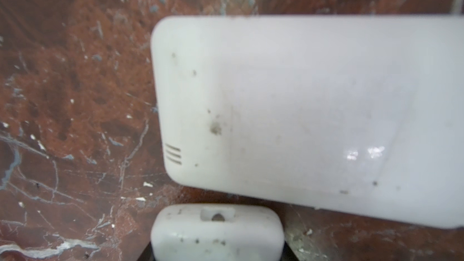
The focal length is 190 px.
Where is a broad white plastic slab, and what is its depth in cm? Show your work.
Location: (217, 260)
Edges: (154, 257), (280, 257)
Size in the image = 280 - 154 = 126 px
Real size ≈ 5.2 cm
Distance from the camera = focal length × real size / size in the image = 190 × 5.2 / 126 = 7.8 cm
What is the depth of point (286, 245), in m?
0.087
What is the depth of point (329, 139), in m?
0.051
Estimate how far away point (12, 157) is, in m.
0.107
